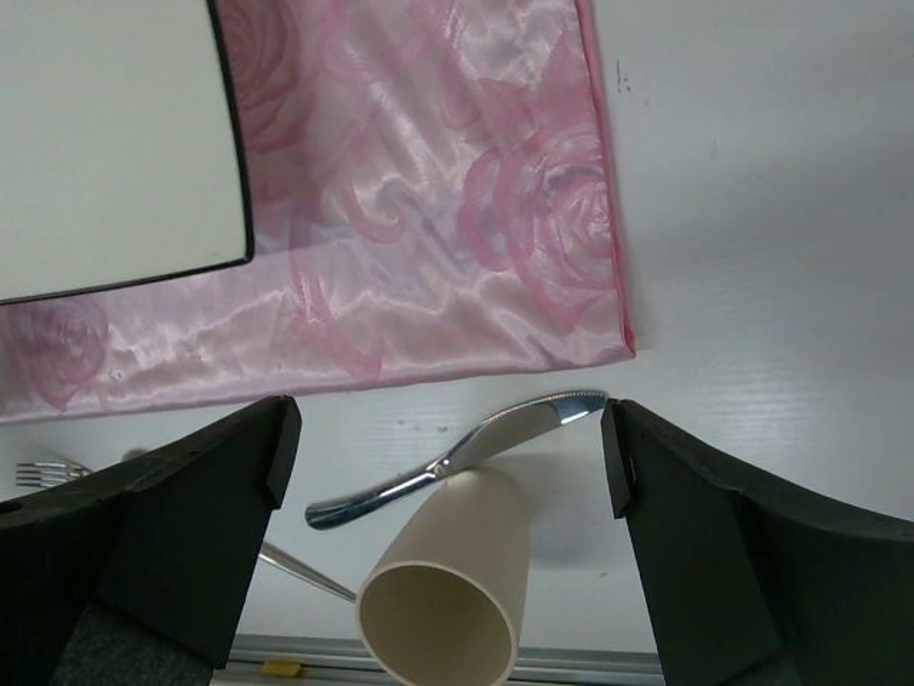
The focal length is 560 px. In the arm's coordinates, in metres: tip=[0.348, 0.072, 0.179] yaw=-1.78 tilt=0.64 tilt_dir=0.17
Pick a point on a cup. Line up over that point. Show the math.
Cup: pixel (439, 606)
Going straight down, the gripper lands at: (541, 295)
Gap right in the picture ≈ -0.040 m
Gap up in the picture ≈ -0.162 m
Picture right, in the arm's axes = (cos(yaw), sin(yaw)) = (cos(-1.78), sin(-1.78)) = (-0.208, -0.978)
Picture up, in the arm's axes = (-sin(yaw), cos(yaw)) = (0.978, -0.208)
Move = gap right × picture right + gap up × picture up = -0.040 × (-0.208, -0.978) + (-0.162) × (0.978, -0.208) = (-0.150, 0.073) m
New position = tip + move = (0.348, 0.072) + (-0.150, 0.073) = (0.198, 0.145) m
Distance to move = √((-0.150)² + 0.073²) = 0.167 m
Lined up before moving (within 0.02 m)? 0.167 ≥ 0.02, so no
